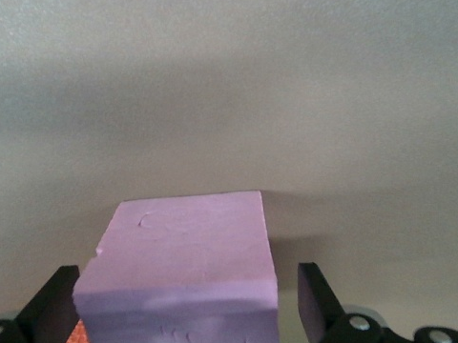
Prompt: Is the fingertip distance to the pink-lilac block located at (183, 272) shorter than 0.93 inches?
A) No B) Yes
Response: A

